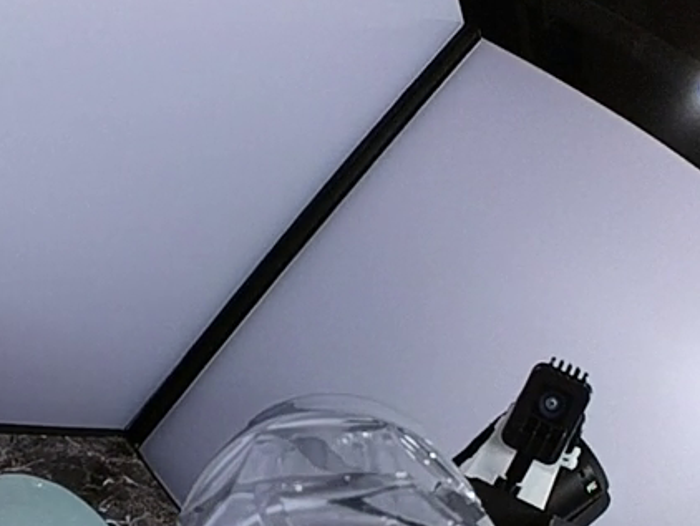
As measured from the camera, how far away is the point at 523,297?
0.815 m

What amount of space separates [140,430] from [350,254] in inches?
19.46

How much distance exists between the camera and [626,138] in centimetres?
81.5

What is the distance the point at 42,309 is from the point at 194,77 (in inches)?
13.53

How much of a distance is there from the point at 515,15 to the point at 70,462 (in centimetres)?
308.9

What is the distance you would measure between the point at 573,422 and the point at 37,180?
546mm

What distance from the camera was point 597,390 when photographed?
74.1cm

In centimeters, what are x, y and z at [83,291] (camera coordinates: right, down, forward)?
(-34.3, 3.4, 68.0)

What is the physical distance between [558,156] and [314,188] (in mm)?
400

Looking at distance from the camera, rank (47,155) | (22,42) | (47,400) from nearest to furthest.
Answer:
(22,42) → (47,155) → (47,400)

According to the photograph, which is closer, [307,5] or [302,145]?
[307,5]

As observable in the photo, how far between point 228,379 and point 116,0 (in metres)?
0.652

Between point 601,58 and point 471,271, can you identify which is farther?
point 601,58

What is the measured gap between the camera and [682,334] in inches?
28.21

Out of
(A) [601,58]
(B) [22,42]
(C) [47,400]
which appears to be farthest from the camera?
(A) [601,58]

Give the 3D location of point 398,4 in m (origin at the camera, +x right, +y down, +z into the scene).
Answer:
(0.076, -0.387, 0.793)

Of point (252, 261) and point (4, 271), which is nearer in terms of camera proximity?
point (4, 271)

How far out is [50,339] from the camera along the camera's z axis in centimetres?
68.1

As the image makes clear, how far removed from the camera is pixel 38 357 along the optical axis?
681 millimetres

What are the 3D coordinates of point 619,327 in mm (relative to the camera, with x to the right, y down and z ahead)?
(388, 89, 753)

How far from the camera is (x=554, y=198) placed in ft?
2.741

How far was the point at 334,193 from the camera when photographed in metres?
0.950

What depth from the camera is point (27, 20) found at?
425 millimetres
